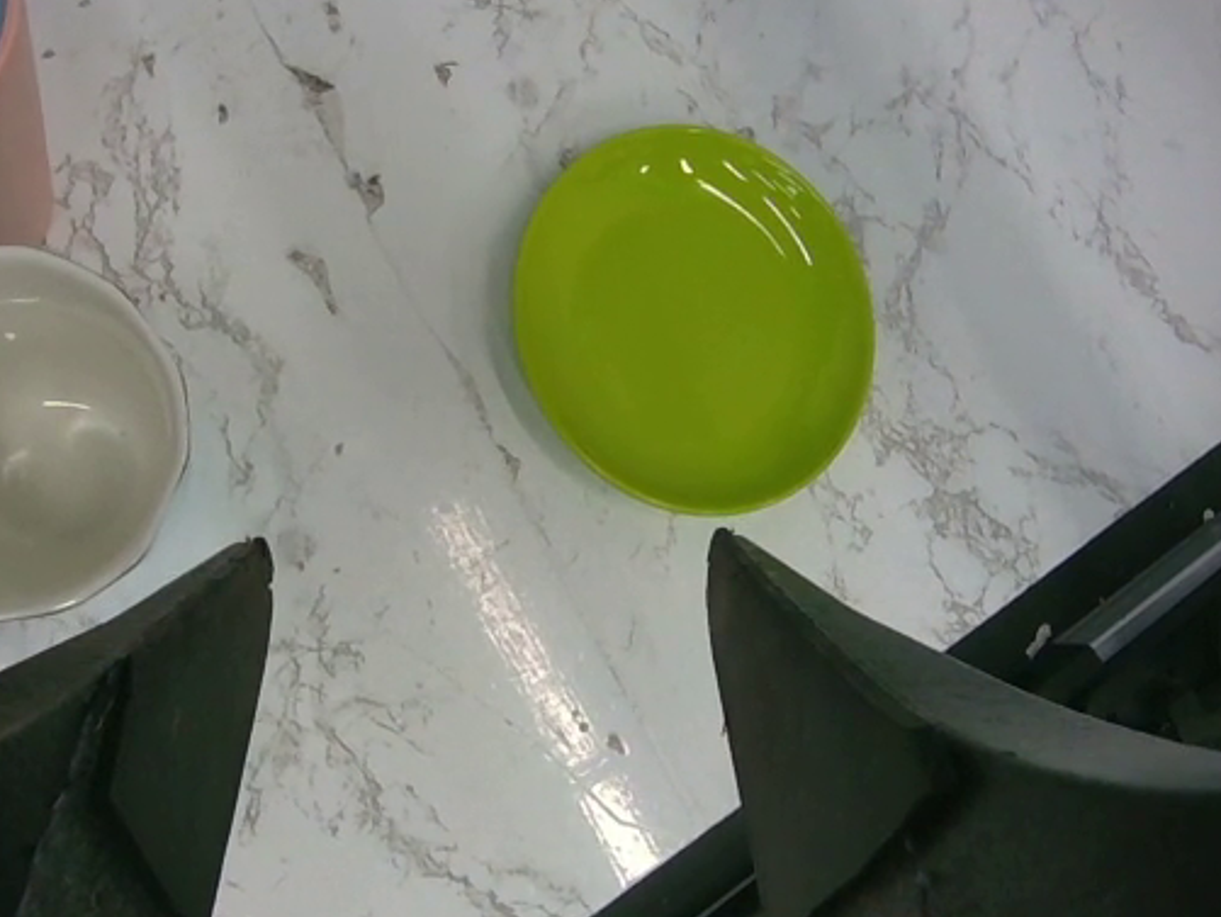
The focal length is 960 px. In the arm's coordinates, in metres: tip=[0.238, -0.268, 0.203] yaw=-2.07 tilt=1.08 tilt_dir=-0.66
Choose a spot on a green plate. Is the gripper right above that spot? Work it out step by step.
Green plate: pixel (691, 288)
Spot straight below the gripper: (342, 590)
Offset right in the image ≈ 0.131 m
Offset up in the image ≈ 0.116 m
Image right, in the arm's axes = (cos(yaw), sin(yaw)) = (cos(-2.07), sin(-2.07)) = (-0.479, -0.878)
Image up, in the arm's axes = (-sin(yaw), cos(yaw)) = (0.878, -0.479)
Move = offset right * image right + offset up * image up = 0.131 * (-0.479, -0.878) + 0.116 * (0.878, -0.479) = (0.039, -0.171) m
Target = tip + move = (0.238, -0.268) + (0.039, -0.171) = (0.277, -0.439) m
Length of the move = sqrt(0.039^2 + (-0.171)^2) = 0.175 m
Lined up (within 0.02 m)? 0.175 >= 0.02, so no
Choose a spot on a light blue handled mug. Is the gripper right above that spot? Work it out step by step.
Light blue handled mug: pixel (6, 429)
Spot straight below the gripper: (342, 590)
Offset right in the image ≈ -0.110 m
Offset up in the image ≈ 0.051 m
Image right, in the arm's axes = (cos(yaw), sin(yaw)) = (cos(-2.07), sin(-2.07)) = (-0.479, -0.878)
Image up, in the arm's axes = (-sin(yaw), cos(yaw)) = (0.878, -0.479)
Move = offset right * image right + offset up * image up = -0.110 * (-0.479, -0.878) + 0.051 * (0.878, -0.479) = (0.097, 0.072) m
Target = tip + move = (0.238, -0.268) + (0.097, 0.072) = (0.335, -0.196) m
Length of the move = sqrt(0.097^2 + 0.072^2) = 0.121 m
Lined up (within 0.02 m)? 0.121 >= 0.02, so no
